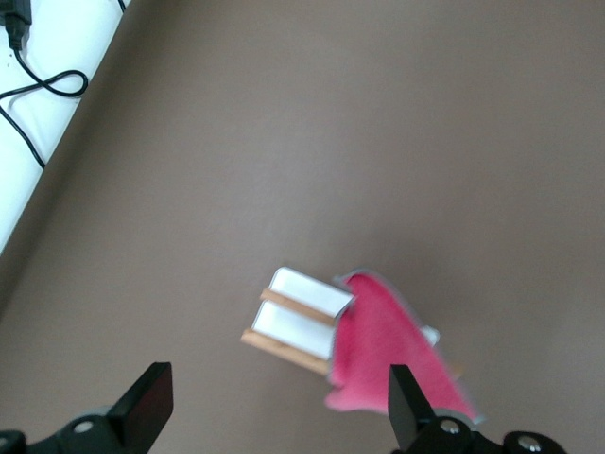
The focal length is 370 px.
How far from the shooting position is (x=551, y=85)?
0.513m

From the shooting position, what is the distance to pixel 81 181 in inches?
19.84

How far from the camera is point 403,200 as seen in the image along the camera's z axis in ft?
1.659

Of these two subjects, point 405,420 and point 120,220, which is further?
point 120,220

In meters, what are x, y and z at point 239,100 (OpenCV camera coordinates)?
(-0.092, -0.182, 0.511)

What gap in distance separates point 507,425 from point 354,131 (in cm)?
45.2

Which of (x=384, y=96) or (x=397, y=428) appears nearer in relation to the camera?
(x=397, y=428)

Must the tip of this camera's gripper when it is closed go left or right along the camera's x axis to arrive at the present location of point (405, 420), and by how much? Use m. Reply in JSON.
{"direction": "right", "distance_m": 0.044}

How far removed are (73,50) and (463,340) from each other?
0.675 m

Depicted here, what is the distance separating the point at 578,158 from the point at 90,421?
2.037 ft

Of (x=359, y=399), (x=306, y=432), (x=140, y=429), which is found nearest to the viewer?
(x=140, y=429)

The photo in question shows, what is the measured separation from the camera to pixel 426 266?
1.647ft

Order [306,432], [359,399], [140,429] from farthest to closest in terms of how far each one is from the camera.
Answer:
[306,432]
[359,399]
[140,429]

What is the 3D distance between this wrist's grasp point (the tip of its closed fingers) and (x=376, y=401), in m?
0.252

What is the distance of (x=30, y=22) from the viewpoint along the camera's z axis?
0.502 m

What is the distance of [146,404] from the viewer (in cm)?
12.5

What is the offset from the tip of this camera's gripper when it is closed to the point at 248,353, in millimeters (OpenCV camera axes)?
(-67, 104, 332)

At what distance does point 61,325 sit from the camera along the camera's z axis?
0.496 meters

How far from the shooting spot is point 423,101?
1.679 feet

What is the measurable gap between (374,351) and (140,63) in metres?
0.491

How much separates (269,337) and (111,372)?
271 millimetres

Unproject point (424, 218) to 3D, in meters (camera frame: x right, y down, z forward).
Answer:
(0.165, -0.018, 0.505)

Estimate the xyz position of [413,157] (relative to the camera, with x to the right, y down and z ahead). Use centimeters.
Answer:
(15.0, -10.2, 50.8)

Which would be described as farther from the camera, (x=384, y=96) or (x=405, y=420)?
(x=384, y=96)

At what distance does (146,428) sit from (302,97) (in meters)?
0.465

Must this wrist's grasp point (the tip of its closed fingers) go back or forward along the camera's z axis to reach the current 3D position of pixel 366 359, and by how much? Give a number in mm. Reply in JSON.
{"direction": "forward", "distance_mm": 218}

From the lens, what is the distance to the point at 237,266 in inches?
19.74
